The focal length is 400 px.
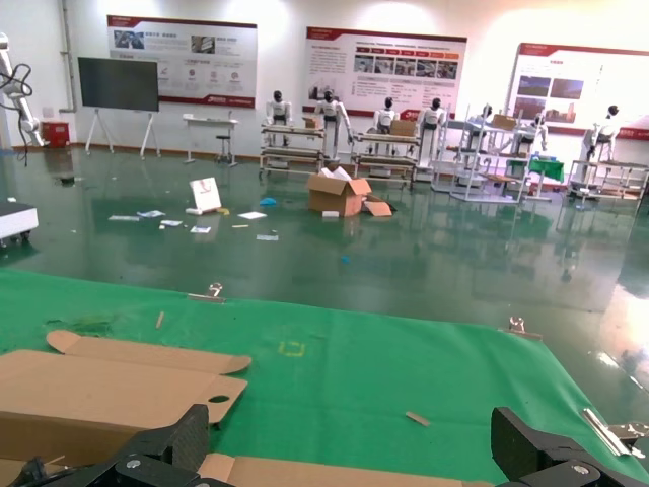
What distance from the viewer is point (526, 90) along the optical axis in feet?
16.20

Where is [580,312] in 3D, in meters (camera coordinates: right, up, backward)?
(1.580, -0.416, -2.450)

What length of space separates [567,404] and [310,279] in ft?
7.42

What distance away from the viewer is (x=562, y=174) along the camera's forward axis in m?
4.96

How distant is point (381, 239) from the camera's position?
3656 millimetres

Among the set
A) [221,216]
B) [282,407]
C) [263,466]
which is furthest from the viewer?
[221,216]

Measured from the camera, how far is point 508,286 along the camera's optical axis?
2815 mm

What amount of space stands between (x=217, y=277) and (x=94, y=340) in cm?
212.9

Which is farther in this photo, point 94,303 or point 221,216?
point 221,216

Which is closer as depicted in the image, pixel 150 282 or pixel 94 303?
pixel 94 303

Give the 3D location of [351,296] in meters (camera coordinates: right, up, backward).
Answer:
(0.159, -0.327, -2.571)

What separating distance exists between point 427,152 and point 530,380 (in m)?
5.35

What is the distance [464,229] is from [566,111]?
7.811 feet

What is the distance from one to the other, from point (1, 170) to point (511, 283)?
5.71m

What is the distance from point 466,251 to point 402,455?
323.6 cm

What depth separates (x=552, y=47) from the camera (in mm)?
4729

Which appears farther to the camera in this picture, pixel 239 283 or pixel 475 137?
pixel 475 137

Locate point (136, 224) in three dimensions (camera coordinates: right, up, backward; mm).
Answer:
(-1712, 193, -3558)

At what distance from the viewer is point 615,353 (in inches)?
79.62

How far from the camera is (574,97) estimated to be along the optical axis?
4.84 meters

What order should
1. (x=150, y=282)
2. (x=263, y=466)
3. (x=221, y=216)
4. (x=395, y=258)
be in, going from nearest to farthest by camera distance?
(x=263, y=466) → (x=150, y=282) → (x=395, y=258) → (x=221, y=216)

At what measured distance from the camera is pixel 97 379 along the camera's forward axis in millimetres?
482

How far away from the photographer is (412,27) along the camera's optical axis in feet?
16.80
